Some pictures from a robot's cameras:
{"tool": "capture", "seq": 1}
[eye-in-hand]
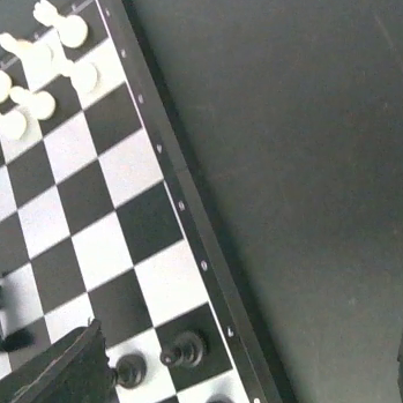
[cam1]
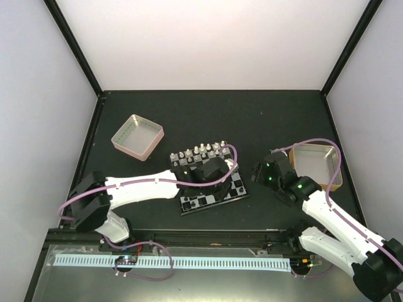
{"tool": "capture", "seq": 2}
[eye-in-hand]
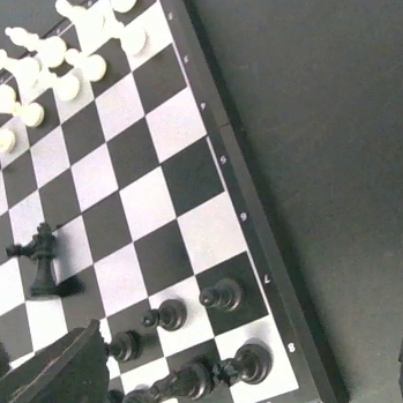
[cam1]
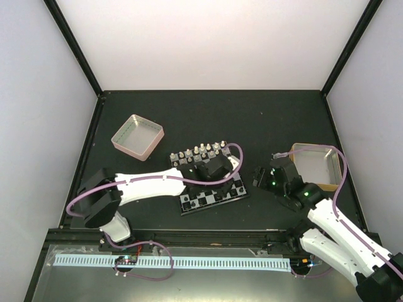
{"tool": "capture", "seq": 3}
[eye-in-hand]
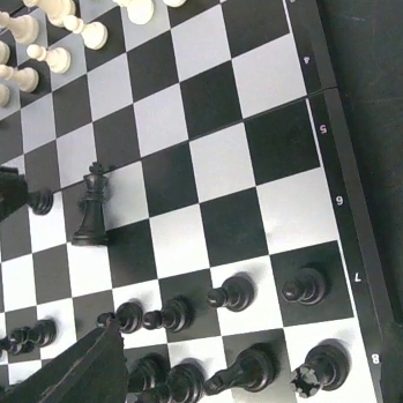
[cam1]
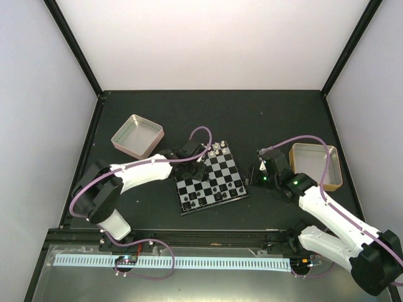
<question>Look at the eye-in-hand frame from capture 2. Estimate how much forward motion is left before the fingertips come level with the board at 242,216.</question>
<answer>About 0.119 meters.</answer>
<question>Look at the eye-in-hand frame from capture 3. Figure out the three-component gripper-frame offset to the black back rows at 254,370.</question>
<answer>0.002 meters to the right, 0.076 meters down and 0.064 meters forward.</answer>
